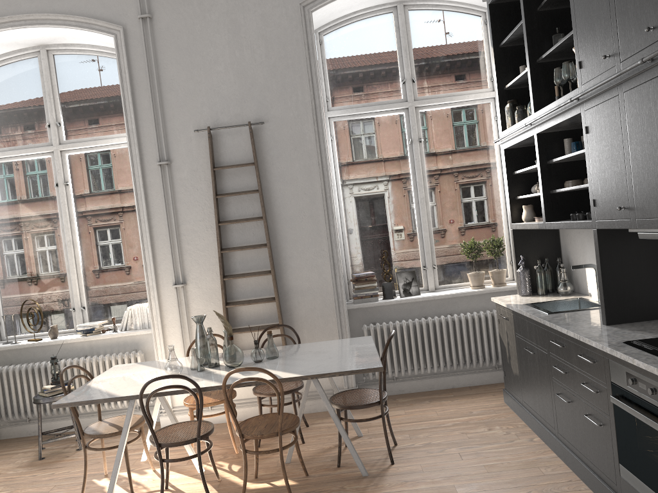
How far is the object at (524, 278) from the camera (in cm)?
491.0
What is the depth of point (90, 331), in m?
5.761
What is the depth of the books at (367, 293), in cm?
573.6
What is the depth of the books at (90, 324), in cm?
577.6
